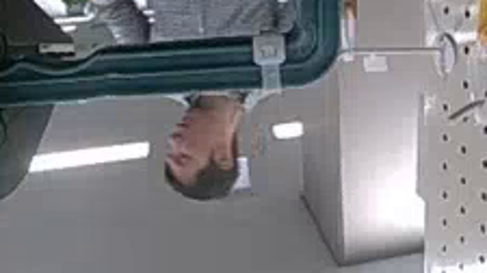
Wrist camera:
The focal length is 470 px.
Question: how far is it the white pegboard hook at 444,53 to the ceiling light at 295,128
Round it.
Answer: 304 cm

